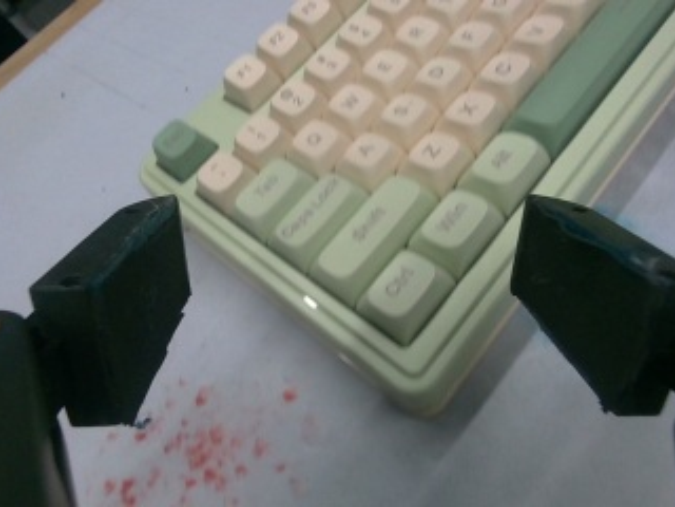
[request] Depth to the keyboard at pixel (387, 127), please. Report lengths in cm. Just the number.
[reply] 14.8
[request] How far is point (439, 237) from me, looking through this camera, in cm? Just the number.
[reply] 12.3
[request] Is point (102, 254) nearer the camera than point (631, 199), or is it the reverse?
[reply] point (102, 254)
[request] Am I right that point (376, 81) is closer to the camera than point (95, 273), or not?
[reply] No.
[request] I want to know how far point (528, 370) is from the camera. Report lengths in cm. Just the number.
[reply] 12.8
